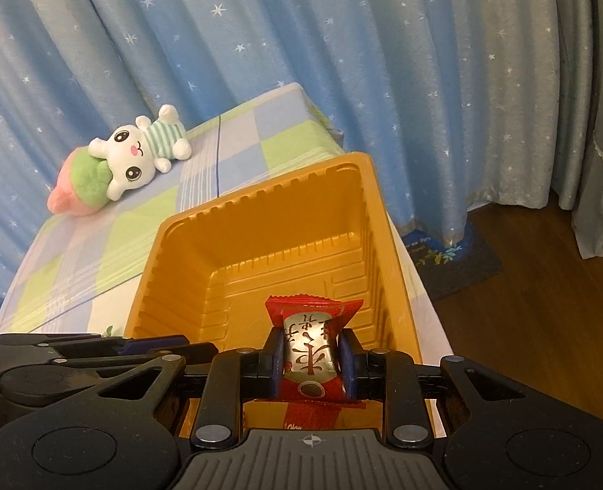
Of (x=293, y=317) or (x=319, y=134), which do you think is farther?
(x=319, y=134)

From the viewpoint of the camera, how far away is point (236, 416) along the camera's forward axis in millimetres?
62

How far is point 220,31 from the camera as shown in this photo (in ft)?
1.985

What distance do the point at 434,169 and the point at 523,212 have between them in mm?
523

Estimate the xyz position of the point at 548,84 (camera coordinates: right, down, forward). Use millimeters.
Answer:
(725, -487, 719)

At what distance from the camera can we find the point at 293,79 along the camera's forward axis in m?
0.692

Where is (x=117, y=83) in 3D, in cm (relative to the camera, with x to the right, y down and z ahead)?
(-41.0, -36.0, 61.0)

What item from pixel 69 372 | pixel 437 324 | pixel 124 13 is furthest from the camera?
pixel 124 13

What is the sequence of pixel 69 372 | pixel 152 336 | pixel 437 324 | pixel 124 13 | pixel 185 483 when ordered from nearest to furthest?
pixel 185 483
pixel 69 372
pixel 437 324
pixel 152 336
pixel 124 13

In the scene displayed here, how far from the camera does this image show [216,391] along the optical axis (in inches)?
2.83

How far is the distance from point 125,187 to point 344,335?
22.48 inches

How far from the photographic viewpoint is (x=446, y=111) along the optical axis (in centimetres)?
75.7

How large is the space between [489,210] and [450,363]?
1.292m

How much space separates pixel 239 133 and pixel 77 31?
1.484 feet

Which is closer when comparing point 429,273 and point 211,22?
point 211,22

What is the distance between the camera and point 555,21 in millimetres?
576

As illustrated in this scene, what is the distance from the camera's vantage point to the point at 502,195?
111.1 cm

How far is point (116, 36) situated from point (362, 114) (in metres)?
0.645

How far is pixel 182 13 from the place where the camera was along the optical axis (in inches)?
23.25

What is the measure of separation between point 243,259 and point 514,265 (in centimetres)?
102.2

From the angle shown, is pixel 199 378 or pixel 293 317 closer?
pixel 199 378

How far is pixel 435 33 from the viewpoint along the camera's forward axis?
2.232 ft

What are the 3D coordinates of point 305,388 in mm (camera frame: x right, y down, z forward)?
(1, 53, 118)
